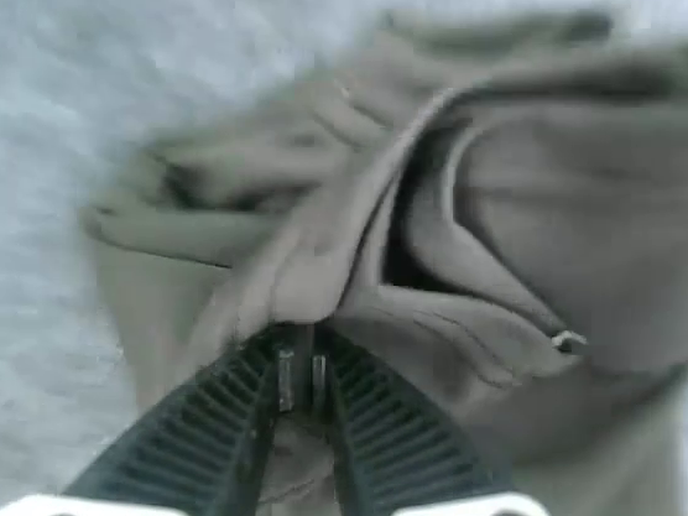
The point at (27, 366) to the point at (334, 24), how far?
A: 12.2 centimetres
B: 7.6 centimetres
A
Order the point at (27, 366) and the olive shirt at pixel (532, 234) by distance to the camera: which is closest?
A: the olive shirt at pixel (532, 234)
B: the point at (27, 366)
A
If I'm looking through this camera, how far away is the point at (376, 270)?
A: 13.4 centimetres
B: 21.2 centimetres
A
